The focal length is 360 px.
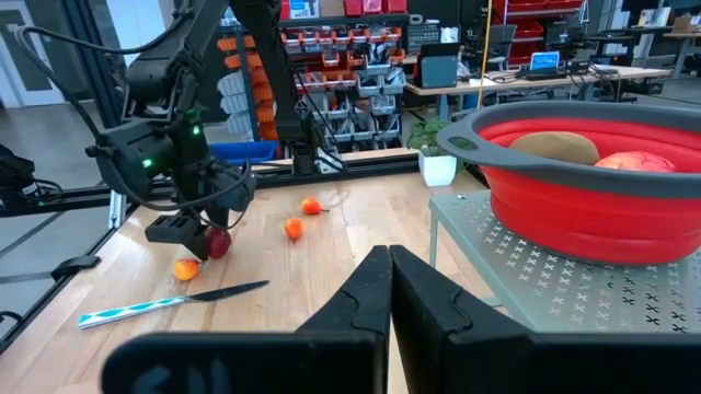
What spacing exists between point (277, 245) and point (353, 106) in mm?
2046

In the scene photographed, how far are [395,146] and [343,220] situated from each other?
2037 millimetres

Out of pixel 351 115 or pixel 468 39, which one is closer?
pixel 351 115

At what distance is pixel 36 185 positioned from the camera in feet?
2.564

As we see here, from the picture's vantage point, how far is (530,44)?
4246 millimetres

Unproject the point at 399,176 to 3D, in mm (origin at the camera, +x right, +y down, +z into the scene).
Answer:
(109, -51, 813)

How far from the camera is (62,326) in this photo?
438 millimetres

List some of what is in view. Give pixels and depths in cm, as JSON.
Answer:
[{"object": "ball", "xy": [219, 243], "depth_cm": 54.4}]

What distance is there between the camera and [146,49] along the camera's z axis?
17.42 inches

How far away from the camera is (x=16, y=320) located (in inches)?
17.57

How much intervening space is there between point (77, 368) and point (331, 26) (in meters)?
2.264

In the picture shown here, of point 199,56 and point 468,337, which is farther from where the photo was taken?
point 199,56

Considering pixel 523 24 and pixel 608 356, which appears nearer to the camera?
pixel 608 356

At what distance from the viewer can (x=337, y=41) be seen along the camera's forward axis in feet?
7.481

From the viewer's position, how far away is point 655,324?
0.191 m

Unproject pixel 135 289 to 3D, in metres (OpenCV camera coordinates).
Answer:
(-0.306, 0.128, 0.498)

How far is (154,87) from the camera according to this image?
416mm

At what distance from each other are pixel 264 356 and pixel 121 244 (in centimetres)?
70.5
